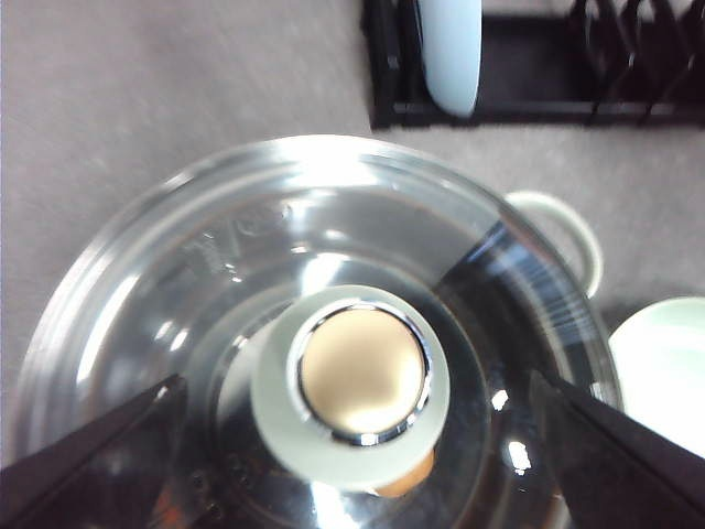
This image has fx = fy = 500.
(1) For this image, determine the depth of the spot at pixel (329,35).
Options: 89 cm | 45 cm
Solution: 45 cm
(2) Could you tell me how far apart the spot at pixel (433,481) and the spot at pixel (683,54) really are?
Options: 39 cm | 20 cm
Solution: 39 cm
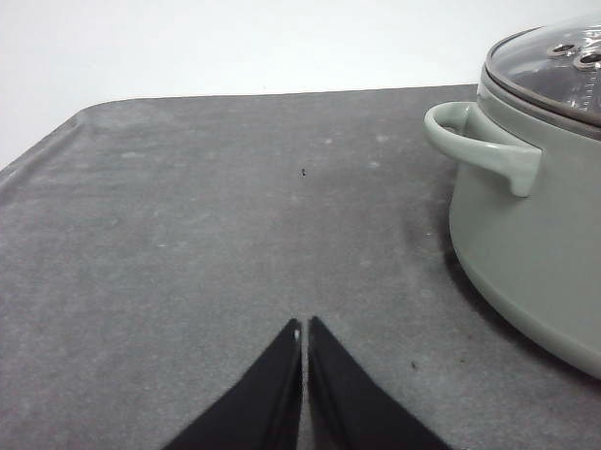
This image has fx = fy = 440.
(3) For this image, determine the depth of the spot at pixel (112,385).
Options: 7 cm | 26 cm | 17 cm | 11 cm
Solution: 26 cm
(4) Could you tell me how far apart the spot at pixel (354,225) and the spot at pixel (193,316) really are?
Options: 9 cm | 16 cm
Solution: 16 cm
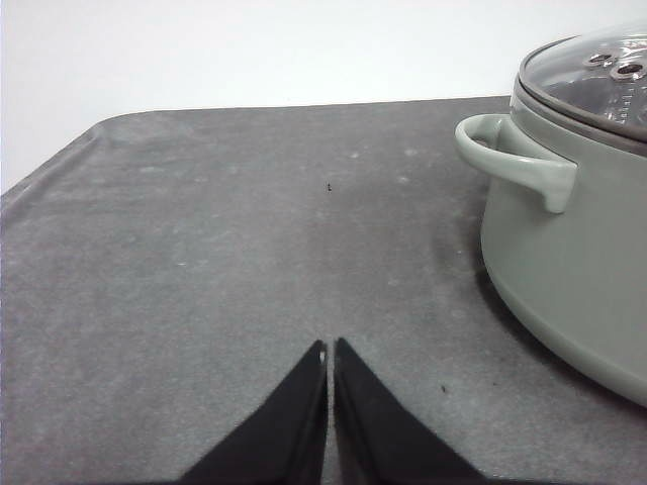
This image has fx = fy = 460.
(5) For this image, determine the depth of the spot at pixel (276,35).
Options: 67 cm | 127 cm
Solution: 67 cm
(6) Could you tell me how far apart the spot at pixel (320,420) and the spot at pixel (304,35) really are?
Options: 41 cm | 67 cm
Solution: 67 cm
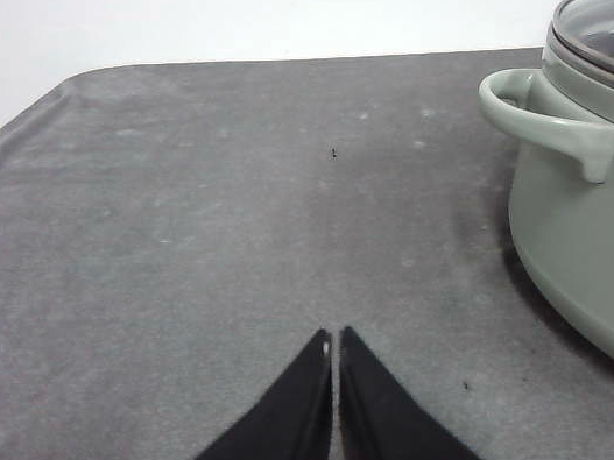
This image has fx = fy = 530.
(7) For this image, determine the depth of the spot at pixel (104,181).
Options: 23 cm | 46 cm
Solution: 46 cm
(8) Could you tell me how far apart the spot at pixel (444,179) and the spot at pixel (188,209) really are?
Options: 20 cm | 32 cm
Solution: 20 cm
